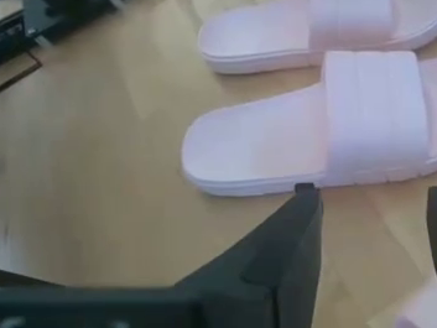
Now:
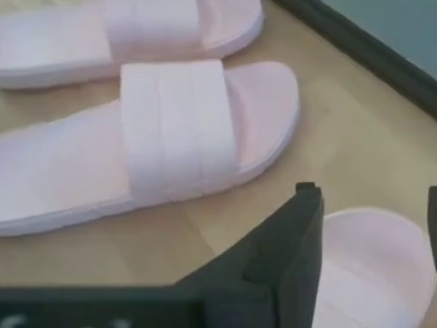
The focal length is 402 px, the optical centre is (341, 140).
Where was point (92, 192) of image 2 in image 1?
[291, 166]
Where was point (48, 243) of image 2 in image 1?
[251, 207]
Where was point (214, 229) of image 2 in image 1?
[397, 215]
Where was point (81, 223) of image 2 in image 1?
[277, 193]
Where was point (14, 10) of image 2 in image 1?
[228, 9]
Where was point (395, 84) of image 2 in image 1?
out of view
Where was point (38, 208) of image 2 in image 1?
[248, 175]
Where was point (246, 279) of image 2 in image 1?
on the gripper
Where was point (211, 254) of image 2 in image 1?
[393, 239]
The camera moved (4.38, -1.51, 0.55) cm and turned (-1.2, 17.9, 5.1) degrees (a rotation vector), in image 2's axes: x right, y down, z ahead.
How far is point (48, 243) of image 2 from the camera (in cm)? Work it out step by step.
Same point in image 1: (251, 207)
Lens distortion: too large to triangulate
Depth ≈ 28.1 cm
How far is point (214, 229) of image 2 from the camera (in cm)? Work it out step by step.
Same point in image 1: (397, 215)
Lens distortion: small
Corrected for the turn = (397, 215) rotated by (1.2, -17.9, -5.1) degrees = (277, 207)
Disparity in x = 277 - 214 = 63 px
Pixels from centre = 277 - 341 = -64 px
Depth = (focal length · move right - pixels from centre · move ahead) / disparity = (402 · 4.38 - (-64) · 0.55) / 63 = (1760.76 - (-35.2)) / 63 = 1795.96 / 63 = 28.5 cm
